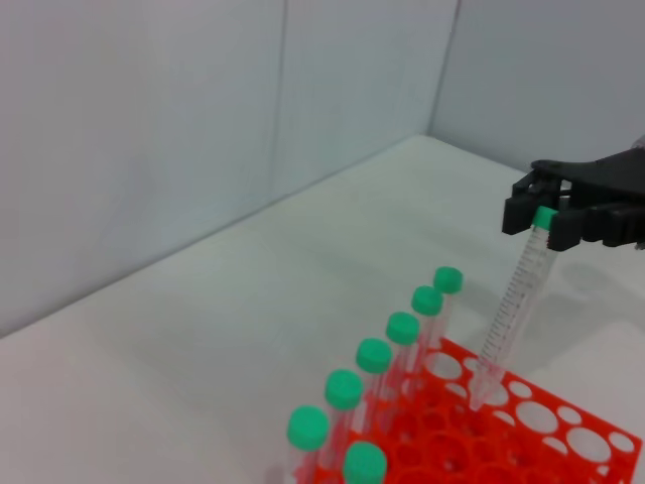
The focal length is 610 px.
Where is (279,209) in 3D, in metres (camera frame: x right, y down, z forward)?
(-0.043, -0.042, 0.726)

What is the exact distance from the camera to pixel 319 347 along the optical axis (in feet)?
1.775

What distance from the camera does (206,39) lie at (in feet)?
1.748

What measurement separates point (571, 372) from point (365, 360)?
0.282 m

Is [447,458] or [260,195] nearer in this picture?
[447,458]

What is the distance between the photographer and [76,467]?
1.358ft

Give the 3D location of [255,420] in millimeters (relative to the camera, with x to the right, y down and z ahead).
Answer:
(-46, 133, 465)

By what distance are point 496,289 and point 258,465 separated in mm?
334

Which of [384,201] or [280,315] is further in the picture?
[384,201]

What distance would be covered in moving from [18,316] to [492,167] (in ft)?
2.158

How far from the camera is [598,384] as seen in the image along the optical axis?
550 mm

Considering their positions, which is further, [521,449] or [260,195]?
[260,195]

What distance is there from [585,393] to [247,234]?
365 mm

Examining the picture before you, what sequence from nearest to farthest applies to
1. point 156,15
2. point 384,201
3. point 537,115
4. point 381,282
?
1. point 156,15
2. point 381,282
3. point 384,201
4. point 537,115

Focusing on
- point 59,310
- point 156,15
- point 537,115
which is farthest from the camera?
point 537,115

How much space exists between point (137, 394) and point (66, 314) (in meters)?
0.115

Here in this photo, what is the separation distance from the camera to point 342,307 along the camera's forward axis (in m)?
0.592

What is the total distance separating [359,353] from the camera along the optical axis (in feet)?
1.210

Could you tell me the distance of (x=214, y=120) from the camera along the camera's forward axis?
1.929 feet

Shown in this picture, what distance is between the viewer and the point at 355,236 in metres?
0.699

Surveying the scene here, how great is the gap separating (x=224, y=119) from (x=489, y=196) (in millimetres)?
397

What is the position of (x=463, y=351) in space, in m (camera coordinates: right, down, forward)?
(0.115, 0.083, 0.480)

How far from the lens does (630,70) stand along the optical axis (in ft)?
2.592
